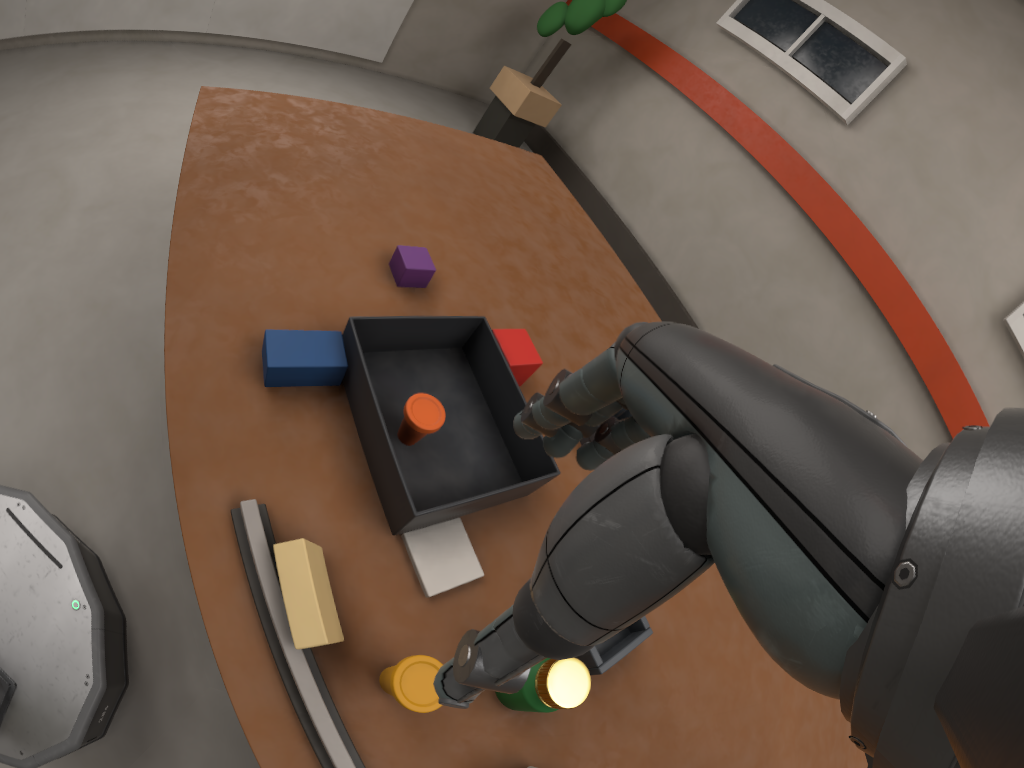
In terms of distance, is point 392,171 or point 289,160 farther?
point 392,171

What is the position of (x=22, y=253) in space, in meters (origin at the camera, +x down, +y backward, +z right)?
(-0.463, -0.846, -1.738)

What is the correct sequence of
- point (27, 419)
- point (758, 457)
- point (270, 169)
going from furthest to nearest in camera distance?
point (27, 419)
point (270, 169)
point (758, 457)

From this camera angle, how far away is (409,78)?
10.593ft

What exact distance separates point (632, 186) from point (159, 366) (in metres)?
3.009

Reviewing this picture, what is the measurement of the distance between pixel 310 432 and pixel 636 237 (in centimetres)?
295.2

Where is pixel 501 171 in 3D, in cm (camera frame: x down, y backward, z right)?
(-54.1, -105.3, -2.7)

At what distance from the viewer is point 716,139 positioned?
7.794 feet

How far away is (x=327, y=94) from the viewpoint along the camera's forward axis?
7.902 feet

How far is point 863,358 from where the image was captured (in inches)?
74.33

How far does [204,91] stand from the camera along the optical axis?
639 mm

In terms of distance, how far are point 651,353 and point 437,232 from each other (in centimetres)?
71.1

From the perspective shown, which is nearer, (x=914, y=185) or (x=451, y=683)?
(x=451, y=683)

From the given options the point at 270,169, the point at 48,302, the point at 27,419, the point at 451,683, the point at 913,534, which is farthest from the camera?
the point at 48,302

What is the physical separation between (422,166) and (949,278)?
2.480m

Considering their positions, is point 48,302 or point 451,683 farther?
point 48,302

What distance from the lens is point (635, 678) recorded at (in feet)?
1.529

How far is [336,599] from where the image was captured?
0.360 m

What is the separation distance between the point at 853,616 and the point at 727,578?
26 mm

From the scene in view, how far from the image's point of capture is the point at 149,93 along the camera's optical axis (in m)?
1.547

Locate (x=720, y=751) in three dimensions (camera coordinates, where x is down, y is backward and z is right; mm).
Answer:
(537, -448, 305)

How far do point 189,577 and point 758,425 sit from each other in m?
1.216

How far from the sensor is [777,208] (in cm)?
216.5
